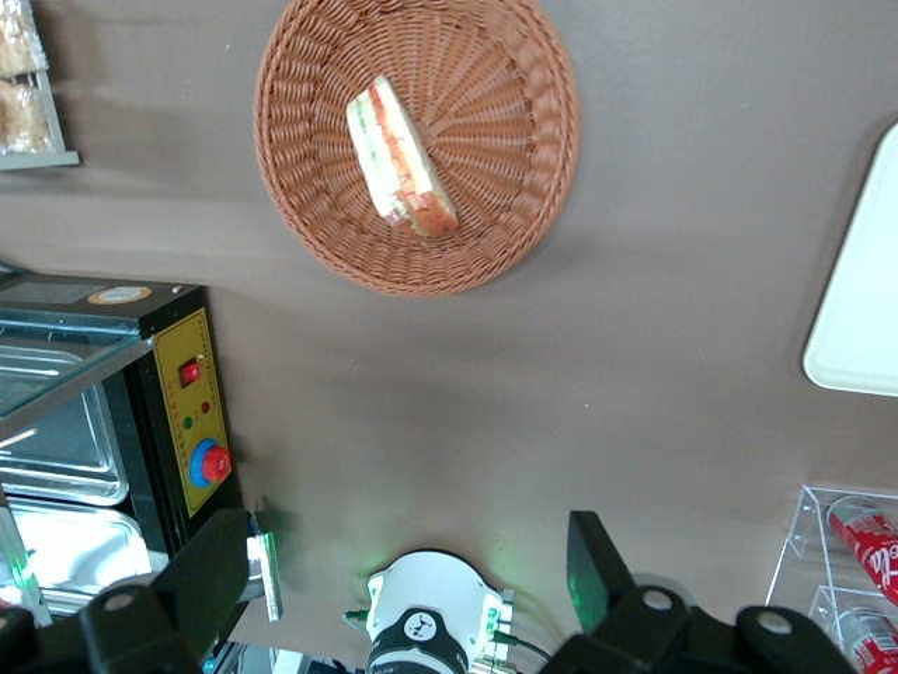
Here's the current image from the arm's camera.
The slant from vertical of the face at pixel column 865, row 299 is 89°.
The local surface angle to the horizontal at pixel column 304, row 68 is 58°.
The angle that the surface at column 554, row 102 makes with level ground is 57°.
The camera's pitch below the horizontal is 66°.
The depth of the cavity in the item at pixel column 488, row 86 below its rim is 4.4 centimeters.
